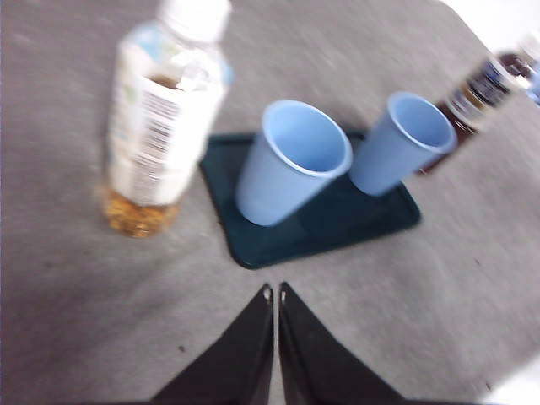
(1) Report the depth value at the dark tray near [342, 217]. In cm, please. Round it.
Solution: Approx. 44 centimetres
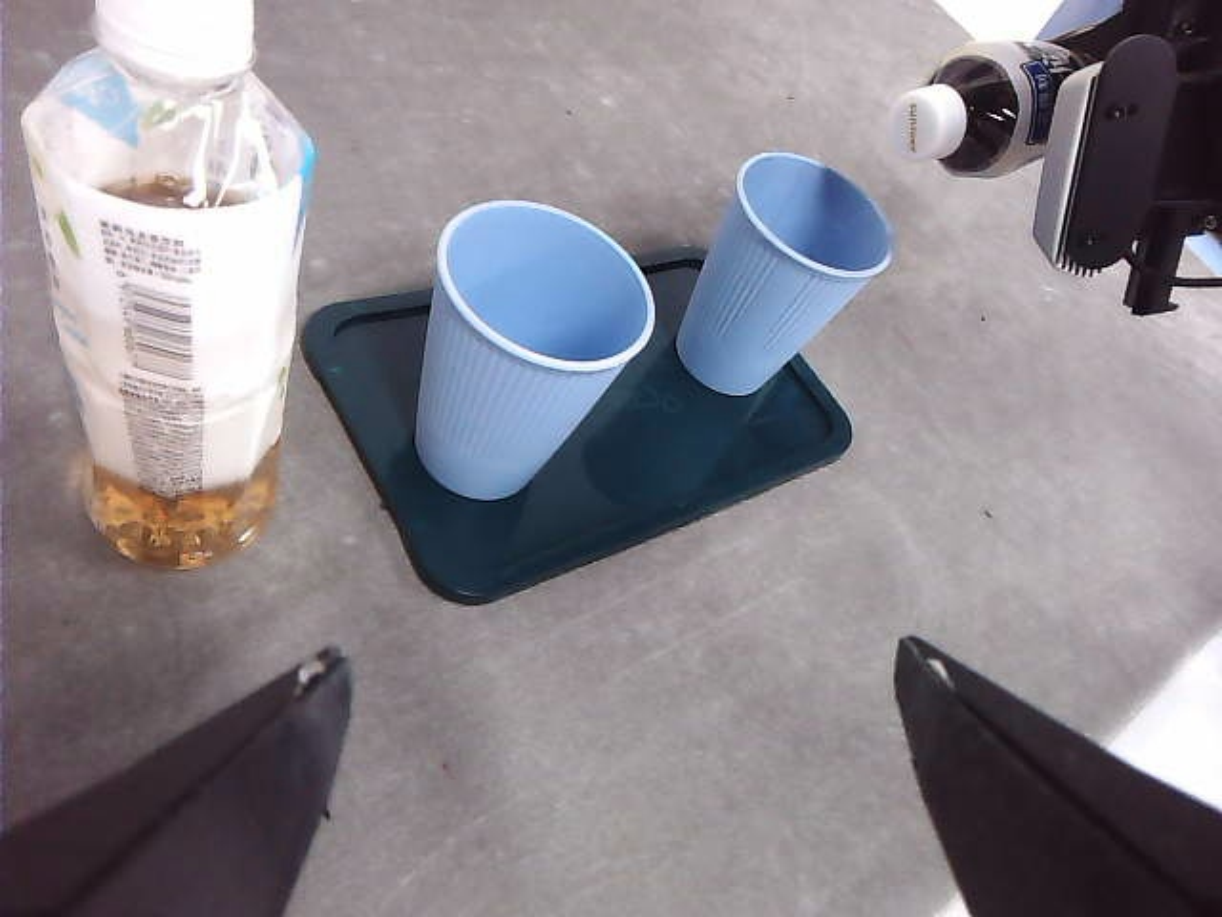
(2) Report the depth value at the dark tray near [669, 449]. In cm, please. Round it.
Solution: Approx. 44 centimetres
